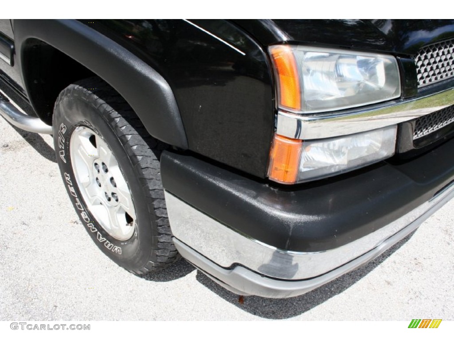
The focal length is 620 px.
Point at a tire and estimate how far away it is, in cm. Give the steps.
Position in the image: (112, 175)
Edge pixels: (76, 82), (150, 271)
Span in pixels = sqrt((150 - 76)^2 + (271 - 82)^2) = 203 px
True span ≈ 83.8 cm
Distance from the camera = focal length * true span / span in pixels = 620 * 83.8 / 203 = 255.9 cm
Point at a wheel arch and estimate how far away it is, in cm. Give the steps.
Position in the image: (91, 63)
Edge pixels: (15, 35), (180, 115)
Span in pixels = sqrt((180 - 15)^2 + (115 - 35)^2) = 183 px
True span ≈ 67.4 cm
Distance from the camera = focal length * true span / span in pixels = 620 * 67.4 / 183 = 228.3 cm
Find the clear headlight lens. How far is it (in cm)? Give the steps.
Position in the image: (333, 78)
Edge pixels: (276, 76), (399, 80)
Span in pixels = sqrt((399 - 276)^2 + (80 - 76)^2) = 123 px
True span ≈ 37.8 cm
Distance from the camera = focal length * true span / span in pixels = 620 * 37.8 / 123 = 190.5 cm
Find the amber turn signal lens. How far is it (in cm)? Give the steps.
Position in the image: (286, 76)
Edge pixels: (280, 44), (294, 109)
Span in pixels = sqrt((294 - 280)^2 + (109 - 44)^2) = 66 px
True span ≈ 19.9 cm
Distance from the camera = focal length * true span / span in pixels = 620 * 19.9 / 66 = 186.9 cm
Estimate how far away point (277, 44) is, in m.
1.846
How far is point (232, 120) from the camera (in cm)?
199.0
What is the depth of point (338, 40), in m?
1.885
